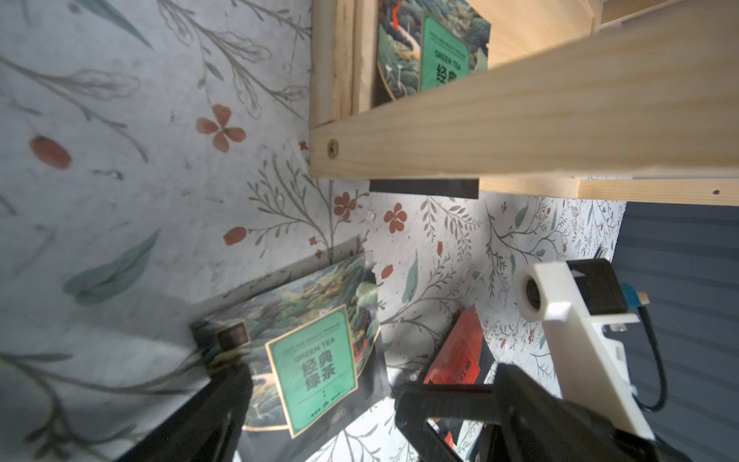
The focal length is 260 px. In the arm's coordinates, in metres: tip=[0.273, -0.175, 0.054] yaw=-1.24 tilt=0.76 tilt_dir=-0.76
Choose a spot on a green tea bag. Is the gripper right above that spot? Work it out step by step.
Green tea bag: pixel (316, 360)
Spot straight below the gripper: (317, 333)
Gap right in the picture ~ -0.001 m
Gap up in the picture ~ -0.012 m
Picture right, in the arm's axes = (cos(yaw), sin(yaw)) = (cos(-1.24), sin(-1.24)) = (0.325, -0.946)
Picture up, in the arm's axes = (-sin(yaw), cos(yaw)) = (0.946, 0.325)
Move = gap right * picture right + gap up * picture up = -0.001 * (0.325, -0.946) + (-0.012) * (0.946, 0.325) = (-0.012, -0.003) m
Target = tip + move = (0.273, -0.175) + (-0.012, -0.003) = (0.261, -0.178) m
Length of the move = sqrt((-0.012)**2 + (-0.003)**2) = 0.012 m
Lined up (within 0.02 m)? 0.012 < 0.02, so yes
